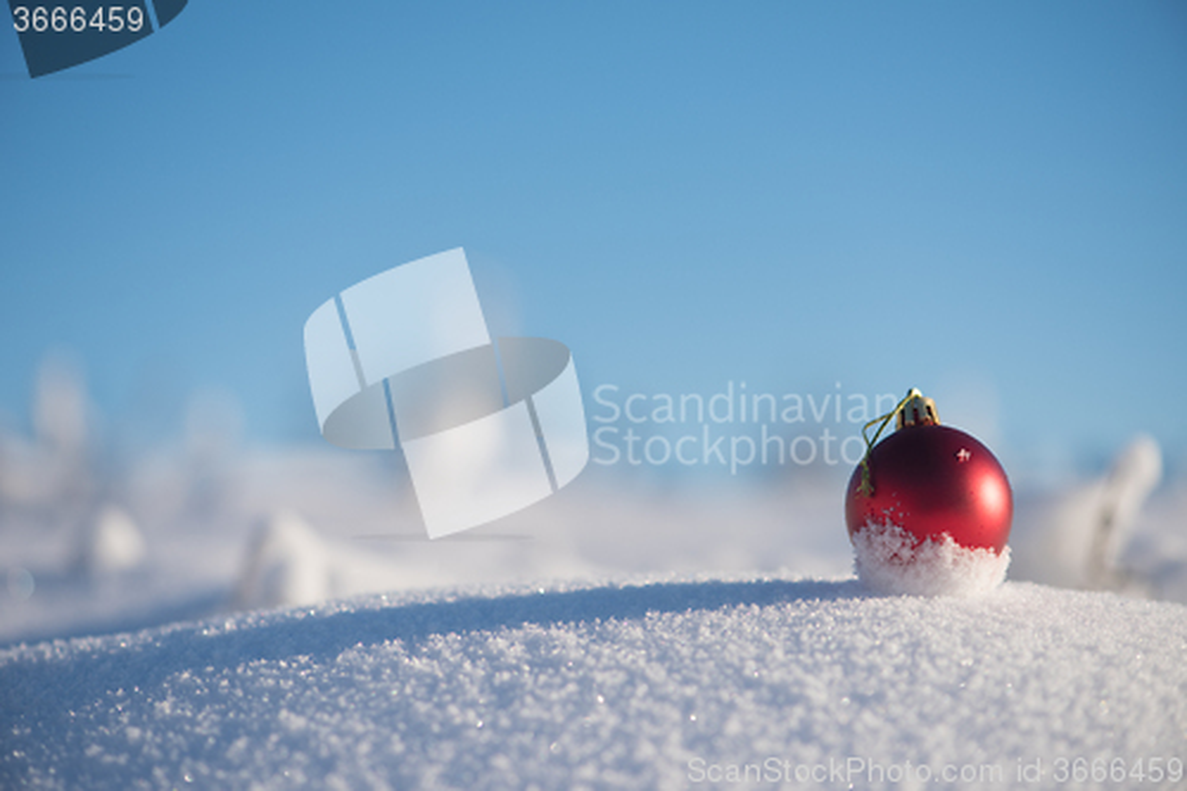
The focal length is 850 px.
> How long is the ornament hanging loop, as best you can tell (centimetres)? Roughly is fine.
~4 cm.
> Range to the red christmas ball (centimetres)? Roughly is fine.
~29 cm.
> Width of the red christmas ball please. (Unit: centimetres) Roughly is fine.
~6 cm.
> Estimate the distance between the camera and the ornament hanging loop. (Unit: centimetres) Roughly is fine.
~32 cm.
